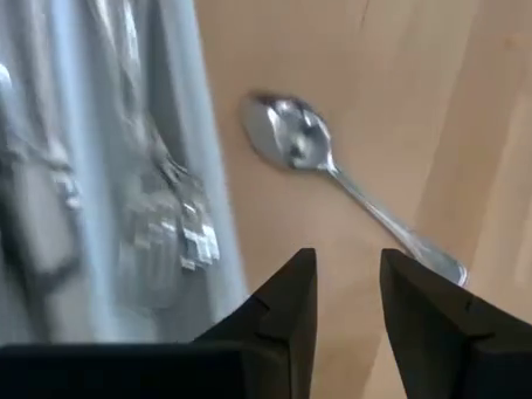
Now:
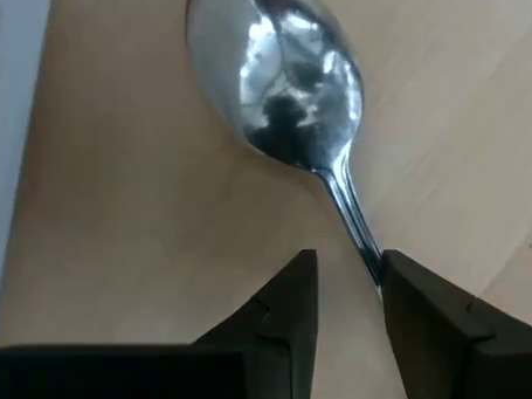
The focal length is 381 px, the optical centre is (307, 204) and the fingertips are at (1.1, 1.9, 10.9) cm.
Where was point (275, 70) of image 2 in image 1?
[287, 130]
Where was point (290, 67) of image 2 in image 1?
[295, 127]
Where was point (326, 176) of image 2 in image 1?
[325, 168]
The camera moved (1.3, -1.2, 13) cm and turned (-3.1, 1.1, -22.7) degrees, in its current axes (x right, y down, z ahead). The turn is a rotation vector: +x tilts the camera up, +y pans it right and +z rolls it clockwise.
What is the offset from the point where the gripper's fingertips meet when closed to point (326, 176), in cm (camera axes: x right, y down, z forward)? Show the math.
Match in image 1: (325, 168)
Lens distortion: too large to triangulate
Depth by eye: about 10.1 cm
Right of the camera = (x - centre x) * depth / focal length = (326 - 307) * 10.1 / 381 = 0.5 cm
Down from the camera = (y - centre y) * depth / focal length = (176 - 204) * 10.1 / 381 = -0.7 cm
From the fingertips = (right, down, depth) - fingertips = (0.5, -0.7, 10.1) - (1.1, 1.9, 10.9) = (-0.6, -2.6, -0.8) cm
Would closing now pinch that exact spot? no
